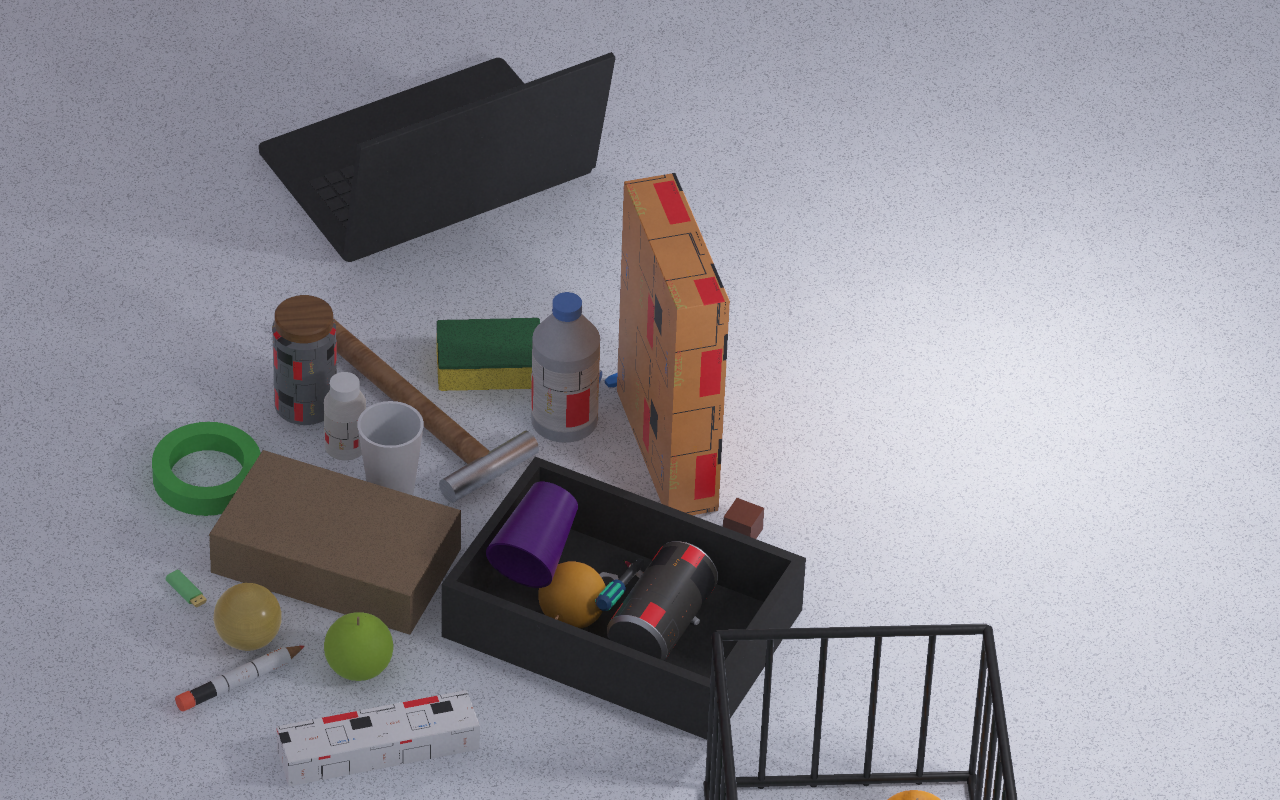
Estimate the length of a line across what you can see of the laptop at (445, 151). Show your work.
Physical span ≈ 35.3 cm
Endpoints: (300, 204), (608, 92)
Span in pixels = √((608 - 300)² + (204 - 92)²) = 328 px
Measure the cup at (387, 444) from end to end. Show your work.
Physical span ≈ 8.6 cm
Endpoints: (381, 485), (394, 401)
Span in pixels = √((394 - 381)² + (485 - 401)²) = 85 px
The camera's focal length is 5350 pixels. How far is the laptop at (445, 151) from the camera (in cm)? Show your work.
Distance = focal length · physical span / span in pixels = 5350 · 35.3 / 328 = 575.8 cm
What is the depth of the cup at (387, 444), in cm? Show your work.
Distance = focal length · physical span / span in pixels = 5350 · 8.6 / 85 = 541.3 cm
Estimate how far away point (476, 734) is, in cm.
516.3
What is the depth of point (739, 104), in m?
5.865
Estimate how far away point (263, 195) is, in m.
5.739
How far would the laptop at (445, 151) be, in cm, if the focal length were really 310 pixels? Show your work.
Distance = focal length · physical span / span in pixels = 310 · 35.3 / 328 = 33.4 cm
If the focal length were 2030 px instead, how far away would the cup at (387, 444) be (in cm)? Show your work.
Distance = focal length · physical span / span in pixels = 2030 · 8.6 / 85 = 205.4 cm
